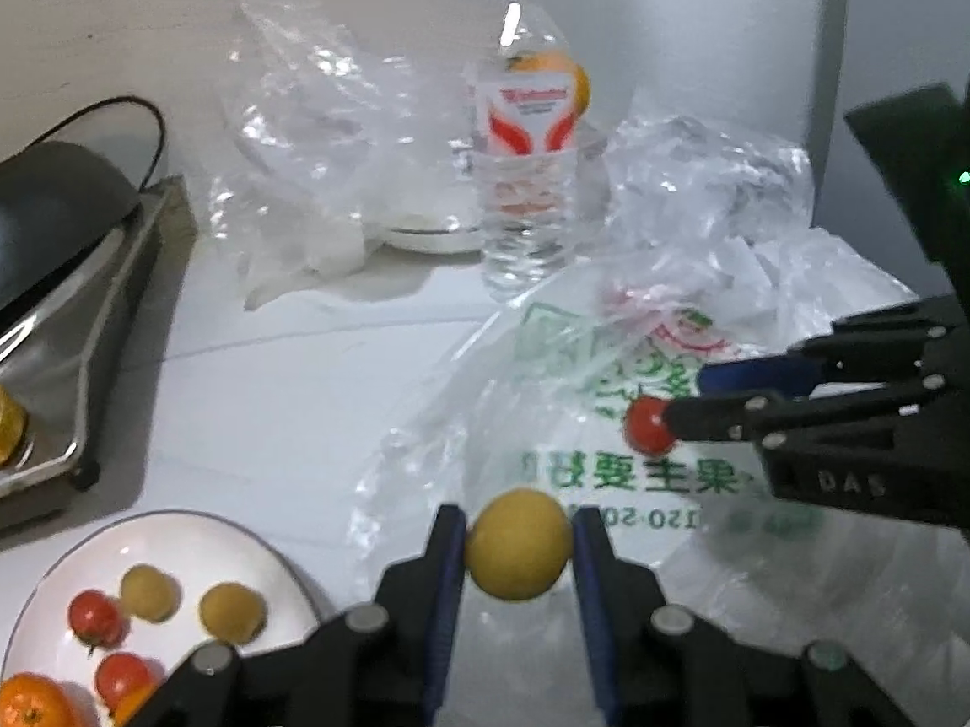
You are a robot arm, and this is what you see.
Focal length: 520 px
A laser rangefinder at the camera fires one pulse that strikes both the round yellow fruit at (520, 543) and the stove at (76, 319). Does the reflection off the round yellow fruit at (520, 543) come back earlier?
yes
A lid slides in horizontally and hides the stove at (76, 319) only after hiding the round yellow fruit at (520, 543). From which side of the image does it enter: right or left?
right
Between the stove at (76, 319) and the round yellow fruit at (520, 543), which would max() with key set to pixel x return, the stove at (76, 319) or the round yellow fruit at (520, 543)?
the round yellow fruit
